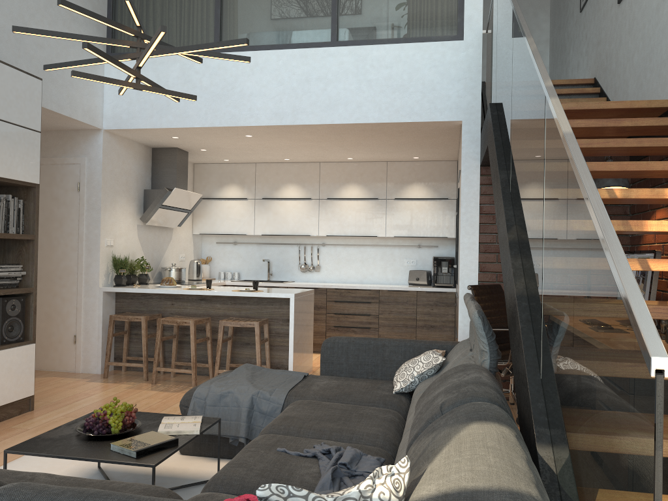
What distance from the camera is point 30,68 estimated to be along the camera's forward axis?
469 centimetres

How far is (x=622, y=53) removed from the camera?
199 inches

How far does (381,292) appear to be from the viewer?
695 centimetres

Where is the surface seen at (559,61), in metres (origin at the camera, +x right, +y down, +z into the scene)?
(3.10, -2.60, 7.97)

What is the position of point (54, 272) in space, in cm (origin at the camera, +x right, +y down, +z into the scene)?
(-279, 22, 577)

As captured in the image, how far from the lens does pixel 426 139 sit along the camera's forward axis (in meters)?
5.84

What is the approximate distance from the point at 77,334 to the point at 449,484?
208 inches

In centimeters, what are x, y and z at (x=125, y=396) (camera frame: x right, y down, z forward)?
(-173, 121, 481)

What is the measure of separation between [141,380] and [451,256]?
12.4 ft

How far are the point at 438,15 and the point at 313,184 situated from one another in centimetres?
286

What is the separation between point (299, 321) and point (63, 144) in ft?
9.66

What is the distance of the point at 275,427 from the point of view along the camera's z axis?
266 centimetres

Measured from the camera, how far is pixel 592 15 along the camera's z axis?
6.16m

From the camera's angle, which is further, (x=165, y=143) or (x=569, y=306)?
(x=165, y=143)

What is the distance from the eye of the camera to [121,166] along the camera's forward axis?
6.01 meters

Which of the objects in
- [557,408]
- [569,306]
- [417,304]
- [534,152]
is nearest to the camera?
[569,306]

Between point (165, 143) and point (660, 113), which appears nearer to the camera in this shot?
point (660, 113)

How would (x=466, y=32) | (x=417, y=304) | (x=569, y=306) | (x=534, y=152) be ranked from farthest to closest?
(x=417, y=304)
(x=466, y=32)
(x=534, y=152)
(x=569, y=306)

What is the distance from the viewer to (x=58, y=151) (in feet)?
19.0

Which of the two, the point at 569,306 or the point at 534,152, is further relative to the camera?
the point at 534,152

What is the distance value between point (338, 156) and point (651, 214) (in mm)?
3620

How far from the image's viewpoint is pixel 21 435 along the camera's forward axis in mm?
3745

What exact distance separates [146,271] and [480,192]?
3.59 m
